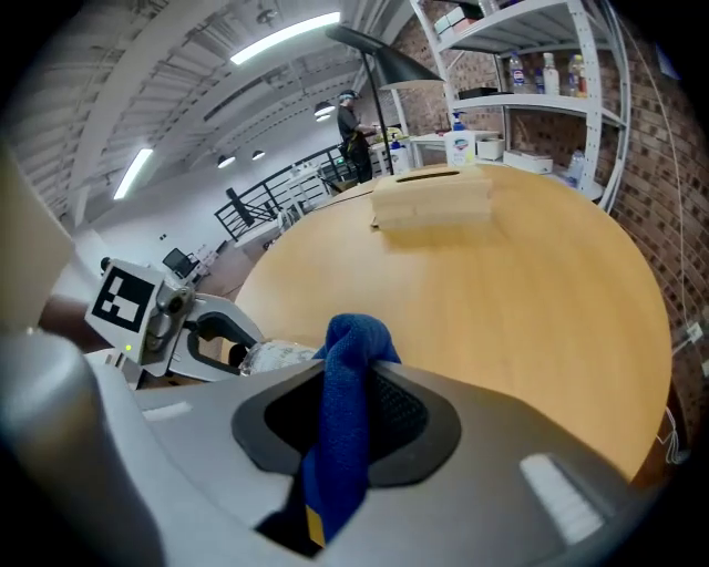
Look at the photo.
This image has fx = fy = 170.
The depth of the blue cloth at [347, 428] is 6.8 centimetres.
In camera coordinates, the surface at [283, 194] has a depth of 299.5 centimetres.
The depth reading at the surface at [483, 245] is 22.4 centimetres.
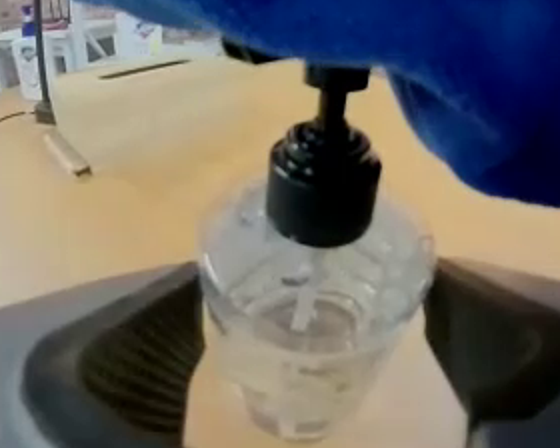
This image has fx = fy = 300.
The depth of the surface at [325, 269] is 7.9 centimetres.
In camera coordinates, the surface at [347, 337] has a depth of 8.2 centimetres.
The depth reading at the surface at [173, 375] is 6.5 centimetres.
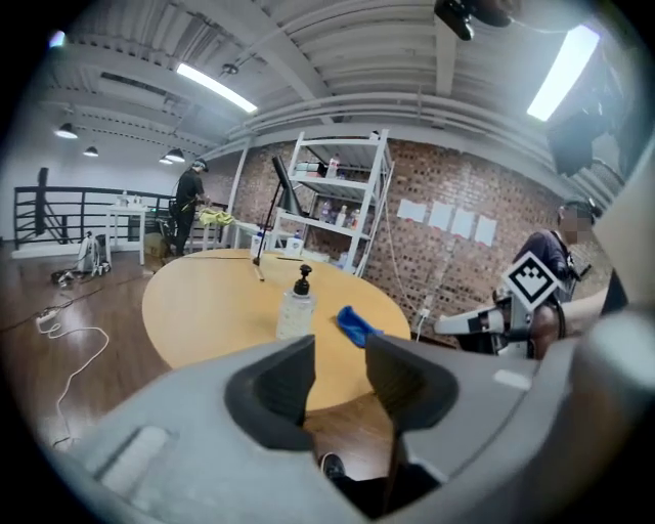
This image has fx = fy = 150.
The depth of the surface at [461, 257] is 136.2 centimetres.
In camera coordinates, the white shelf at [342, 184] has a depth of 125.1 centimetres.
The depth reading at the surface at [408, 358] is 7.0 centimetres.
